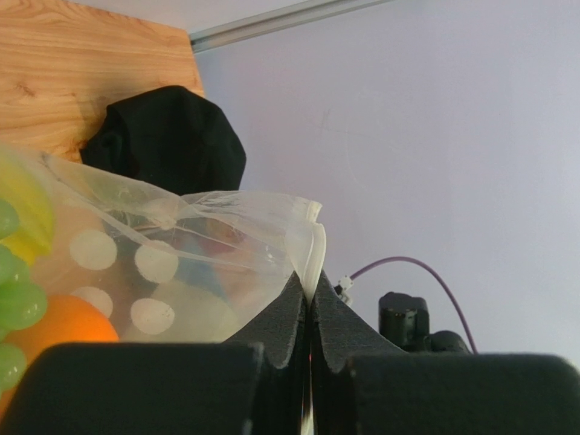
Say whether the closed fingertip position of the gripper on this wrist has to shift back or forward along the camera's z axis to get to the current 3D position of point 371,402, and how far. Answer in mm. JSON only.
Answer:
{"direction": "back", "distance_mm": 118}

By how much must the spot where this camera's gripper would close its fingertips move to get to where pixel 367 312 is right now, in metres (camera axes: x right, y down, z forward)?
(0.167, 0.194, 0.725)

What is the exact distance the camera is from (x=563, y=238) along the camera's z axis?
75.3 cm

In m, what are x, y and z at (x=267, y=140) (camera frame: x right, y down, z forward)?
(-0.043, -0.155, 0.795)

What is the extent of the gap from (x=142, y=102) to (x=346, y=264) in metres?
0.550

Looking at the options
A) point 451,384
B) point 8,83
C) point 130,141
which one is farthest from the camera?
point 130,141

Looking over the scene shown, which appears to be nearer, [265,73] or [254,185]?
[265,73]

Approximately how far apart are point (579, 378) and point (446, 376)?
0.012 meters

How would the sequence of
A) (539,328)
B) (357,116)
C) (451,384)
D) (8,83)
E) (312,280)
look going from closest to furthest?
(451,384) < (312,280) < (8,83) < (357,116) < (539,328)

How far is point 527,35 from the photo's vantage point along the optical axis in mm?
657

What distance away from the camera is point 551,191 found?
2.390 feet

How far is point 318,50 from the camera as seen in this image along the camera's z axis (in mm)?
728

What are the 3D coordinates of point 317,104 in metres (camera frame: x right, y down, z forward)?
(0.054, -0.218, 0.760)

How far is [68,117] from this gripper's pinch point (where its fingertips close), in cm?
36.1

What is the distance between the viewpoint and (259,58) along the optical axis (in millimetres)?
749

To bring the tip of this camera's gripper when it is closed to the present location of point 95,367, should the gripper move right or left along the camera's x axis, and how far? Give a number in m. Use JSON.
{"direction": "left", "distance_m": 0.024}

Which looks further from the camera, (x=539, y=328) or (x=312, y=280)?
(x=539, y=328)

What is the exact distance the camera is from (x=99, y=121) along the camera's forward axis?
0.442 metres

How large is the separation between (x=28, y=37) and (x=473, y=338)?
0.924 meters

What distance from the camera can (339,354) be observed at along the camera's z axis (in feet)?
0.231

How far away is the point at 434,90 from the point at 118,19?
0.527 meters

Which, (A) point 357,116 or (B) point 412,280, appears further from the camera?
(B) point 412,280

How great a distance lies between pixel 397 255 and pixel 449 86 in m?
0.349

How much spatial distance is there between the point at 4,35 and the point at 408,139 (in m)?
0.621

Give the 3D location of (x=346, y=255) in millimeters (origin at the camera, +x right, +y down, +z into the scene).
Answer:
(123, 81, 841)

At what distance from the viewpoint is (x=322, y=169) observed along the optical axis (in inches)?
31.34

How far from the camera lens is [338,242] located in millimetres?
836
